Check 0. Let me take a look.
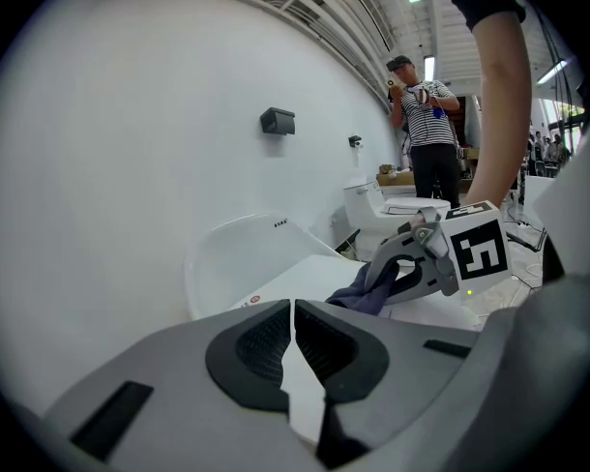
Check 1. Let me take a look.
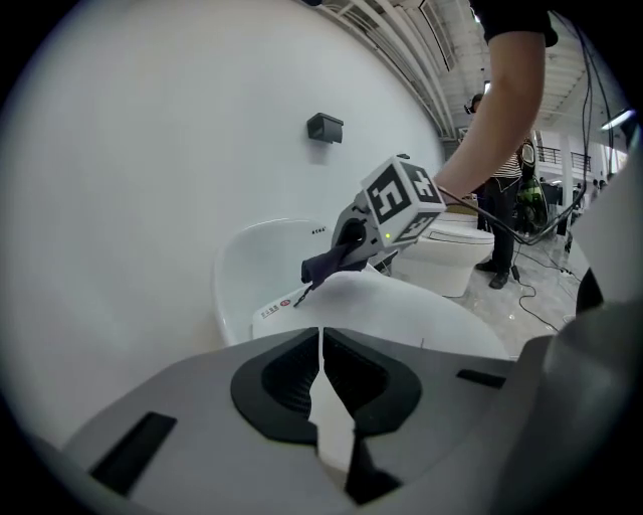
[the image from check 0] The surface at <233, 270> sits 32 centimetres from the camera.
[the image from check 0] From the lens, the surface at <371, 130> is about 167 centimetres away.
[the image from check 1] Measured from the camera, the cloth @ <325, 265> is 26 centimetres away.
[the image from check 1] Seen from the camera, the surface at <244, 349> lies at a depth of 7 centimetres.
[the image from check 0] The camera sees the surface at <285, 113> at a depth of 60 centimetres.
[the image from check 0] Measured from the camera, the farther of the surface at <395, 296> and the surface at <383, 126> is the surface at <383, 126>.
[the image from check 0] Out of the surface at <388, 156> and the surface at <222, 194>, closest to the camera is the surface at <222, 194>.
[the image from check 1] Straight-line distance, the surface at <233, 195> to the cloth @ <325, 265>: 48 centimetres.
